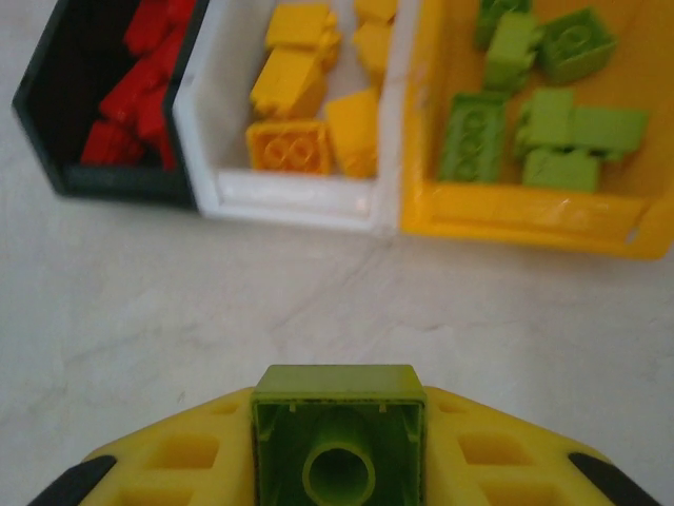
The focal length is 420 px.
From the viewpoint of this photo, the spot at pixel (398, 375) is 0.079 metres away.
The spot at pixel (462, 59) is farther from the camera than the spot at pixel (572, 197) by 0.082 metres.
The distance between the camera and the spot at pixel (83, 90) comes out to 0.288 metres.
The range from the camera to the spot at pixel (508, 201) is 0.194 metres.
